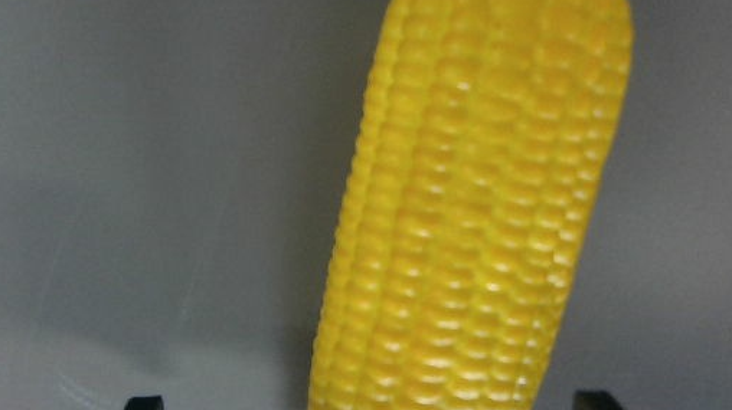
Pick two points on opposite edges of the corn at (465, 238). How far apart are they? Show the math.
Physical span ≈ 4.6 cm
Opposite edges: (342, 209), (576, 265)
Span in pixels = √((576 - 342)² + (265 - 209)²) = 241 px
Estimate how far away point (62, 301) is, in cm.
17.1
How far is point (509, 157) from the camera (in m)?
0.117
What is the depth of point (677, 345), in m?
0.169
